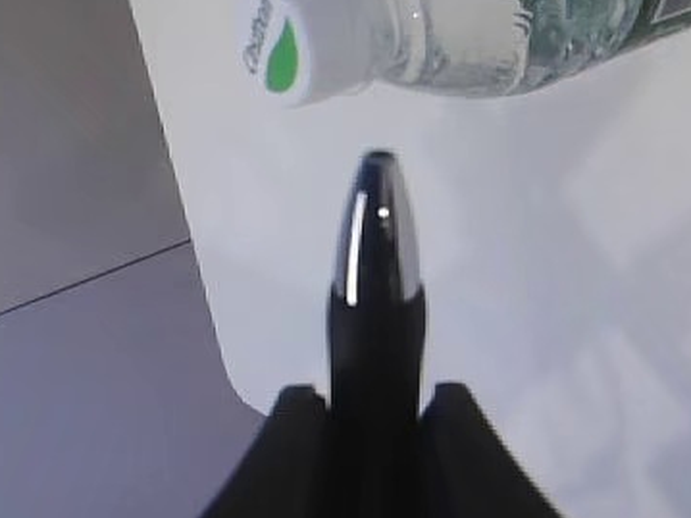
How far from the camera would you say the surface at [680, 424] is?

15.6 inches.

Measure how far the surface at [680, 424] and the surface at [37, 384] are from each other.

38.8 inches.

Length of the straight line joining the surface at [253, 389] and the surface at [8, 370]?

21.3 inches.

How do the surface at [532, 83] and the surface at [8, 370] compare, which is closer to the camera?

The surface at [532, 83].

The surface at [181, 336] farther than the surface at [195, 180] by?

24.7 inches.

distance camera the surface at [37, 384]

48.2 inches.

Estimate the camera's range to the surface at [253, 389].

30.6 inches.

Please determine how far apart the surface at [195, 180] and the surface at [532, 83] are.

20.3 inches.

